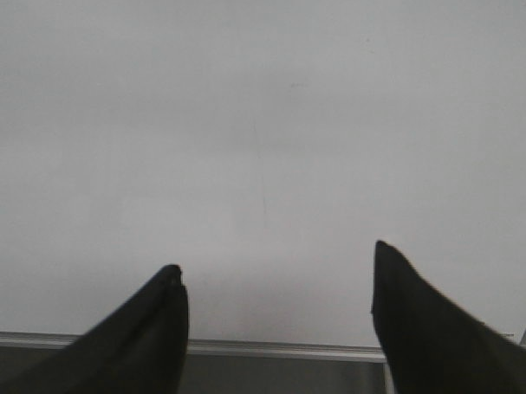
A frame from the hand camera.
* **fingertip-to-whiteboard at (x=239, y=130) distance:** 0.196 metres
